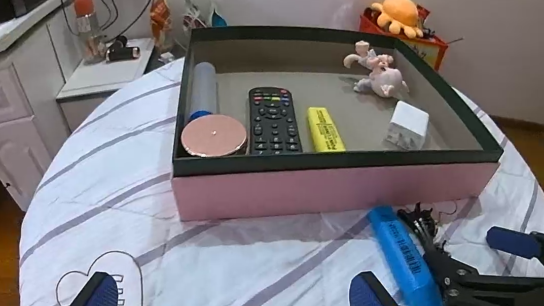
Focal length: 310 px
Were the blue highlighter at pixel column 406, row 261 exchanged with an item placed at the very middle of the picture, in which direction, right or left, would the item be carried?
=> right
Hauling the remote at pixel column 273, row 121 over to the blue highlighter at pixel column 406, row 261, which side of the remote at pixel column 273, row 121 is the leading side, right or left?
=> right
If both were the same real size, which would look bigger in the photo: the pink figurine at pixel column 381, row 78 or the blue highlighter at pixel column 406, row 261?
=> the blue highlighter
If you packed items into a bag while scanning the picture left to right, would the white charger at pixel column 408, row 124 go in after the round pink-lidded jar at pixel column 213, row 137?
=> yes
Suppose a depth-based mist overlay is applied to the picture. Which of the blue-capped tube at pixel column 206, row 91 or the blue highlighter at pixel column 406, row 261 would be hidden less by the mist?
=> the blue highlighter
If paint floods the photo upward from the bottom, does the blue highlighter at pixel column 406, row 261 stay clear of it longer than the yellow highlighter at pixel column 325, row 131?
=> no
